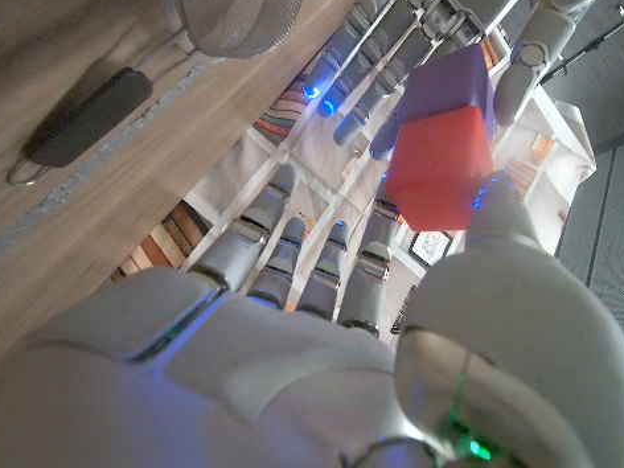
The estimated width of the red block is 4.5 cm.
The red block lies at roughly 12.6 cm from the camera.
